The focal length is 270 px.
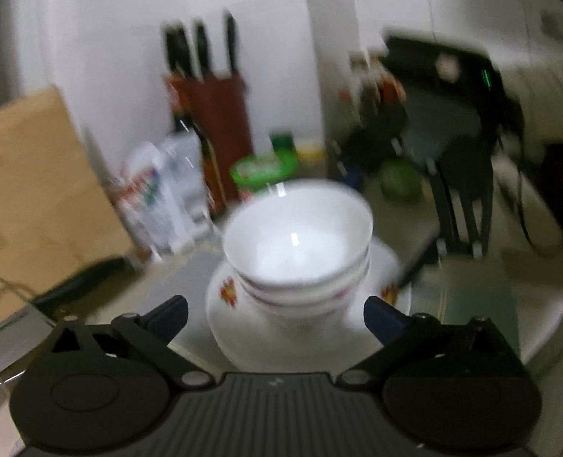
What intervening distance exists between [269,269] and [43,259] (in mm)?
245

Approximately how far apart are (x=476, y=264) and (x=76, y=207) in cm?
48.3

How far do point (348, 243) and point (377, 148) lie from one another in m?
0.091

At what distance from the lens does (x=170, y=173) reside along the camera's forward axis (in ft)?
1.112

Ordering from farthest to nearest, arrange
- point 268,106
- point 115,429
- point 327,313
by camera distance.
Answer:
point 268,106, point 327,313, point 115,429

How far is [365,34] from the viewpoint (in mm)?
624

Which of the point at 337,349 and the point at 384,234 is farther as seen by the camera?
the point at 384,234

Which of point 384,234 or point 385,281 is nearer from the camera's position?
point 385,281

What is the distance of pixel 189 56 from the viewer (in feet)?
1.241

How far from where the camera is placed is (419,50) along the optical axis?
0.464 ft

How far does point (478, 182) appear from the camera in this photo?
0.493ft

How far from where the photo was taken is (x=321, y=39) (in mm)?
378

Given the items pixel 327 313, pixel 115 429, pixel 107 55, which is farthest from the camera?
pixel 107 55

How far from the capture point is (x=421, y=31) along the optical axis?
0.531m

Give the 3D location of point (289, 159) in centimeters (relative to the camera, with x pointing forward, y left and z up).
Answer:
(41.1, -1.3, 10.7)

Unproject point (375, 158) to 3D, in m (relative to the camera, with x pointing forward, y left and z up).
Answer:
(0.227, -0.083, 0.063)

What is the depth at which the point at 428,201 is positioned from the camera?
0.412 m

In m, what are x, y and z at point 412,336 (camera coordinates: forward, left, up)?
(0.081, -0.046, -0.037)

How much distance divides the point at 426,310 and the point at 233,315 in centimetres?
18.6

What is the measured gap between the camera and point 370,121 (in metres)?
0.237

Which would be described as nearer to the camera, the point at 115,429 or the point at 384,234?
the point at 115,429

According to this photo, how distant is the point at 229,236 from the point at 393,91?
0.488 metres

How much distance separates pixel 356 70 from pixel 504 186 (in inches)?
14.42
